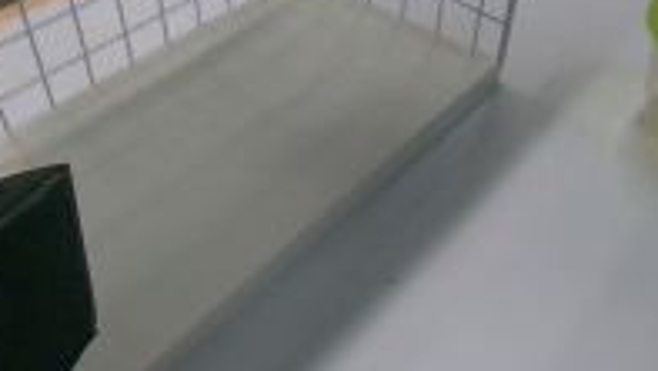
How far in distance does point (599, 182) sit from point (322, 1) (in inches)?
7.90

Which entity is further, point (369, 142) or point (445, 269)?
point (369, 142)

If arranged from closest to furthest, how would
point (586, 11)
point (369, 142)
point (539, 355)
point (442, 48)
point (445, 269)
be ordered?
point (539, 355), point (445, 269), point (369, 142), point (442, 48), point (586, 11)

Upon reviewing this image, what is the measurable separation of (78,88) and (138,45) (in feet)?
0.162

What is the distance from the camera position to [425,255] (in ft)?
1.064

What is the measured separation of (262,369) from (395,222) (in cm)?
9.7

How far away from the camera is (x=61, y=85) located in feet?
1.321

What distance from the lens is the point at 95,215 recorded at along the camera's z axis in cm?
31.7

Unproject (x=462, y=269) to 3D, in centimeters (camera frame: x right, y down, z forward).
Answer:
(6.0, 3.7, 31.8)

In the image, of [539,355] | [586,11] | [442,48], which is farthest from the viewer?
[586,11]

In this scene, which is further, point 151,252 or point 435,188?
point 435,188

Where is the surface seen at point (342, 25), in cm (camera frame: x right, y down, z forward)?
(0.9, -9.4, 43.1)

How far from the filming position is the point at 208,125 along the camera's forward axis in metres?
0.363

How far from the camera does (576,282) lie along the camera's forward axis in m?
0.314

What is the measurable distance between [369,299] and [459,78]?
148mm

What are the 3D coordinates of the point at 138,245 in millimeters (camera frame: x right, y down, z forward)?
(-79, 25, 306)

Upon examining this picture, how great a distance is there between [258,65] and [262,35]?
0.094 feet

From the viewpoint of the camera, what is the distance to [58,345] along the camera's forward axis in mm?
86

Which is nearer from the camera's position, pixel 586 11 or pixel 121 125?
pixel 121 125

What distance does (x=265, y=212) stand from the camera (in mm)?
321

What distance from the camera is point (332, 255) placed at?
0.323 m

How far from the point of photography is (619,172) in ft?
1.205

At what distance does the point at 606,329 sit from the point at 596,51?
0.212 meters
